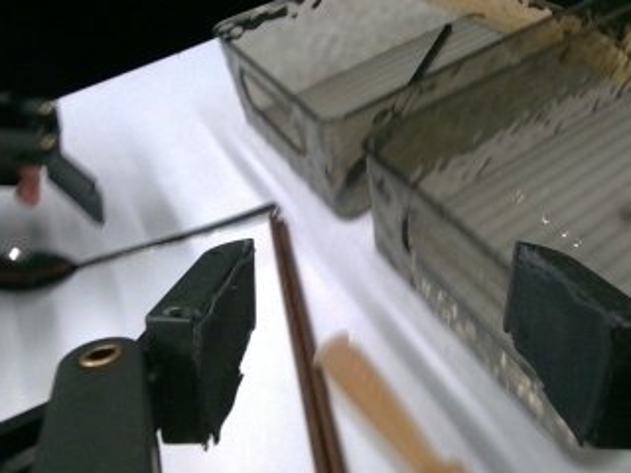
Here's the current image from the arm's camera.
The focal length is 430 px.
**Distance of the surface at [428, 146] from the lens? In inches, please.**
Roughly 9 in from the viewpoint.

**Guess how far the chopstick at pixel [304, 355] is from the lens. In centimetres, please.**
Estimated at 21 cm.

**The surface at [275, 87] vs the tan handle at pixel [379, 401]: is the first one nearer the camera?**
No

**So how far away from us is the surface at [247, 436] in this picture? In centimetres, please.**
Around 20 cm.

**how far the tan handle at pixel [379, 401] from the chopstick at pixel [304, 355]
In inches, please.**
It's about 2 in.

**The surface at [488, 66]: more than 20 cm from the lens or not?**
Yes

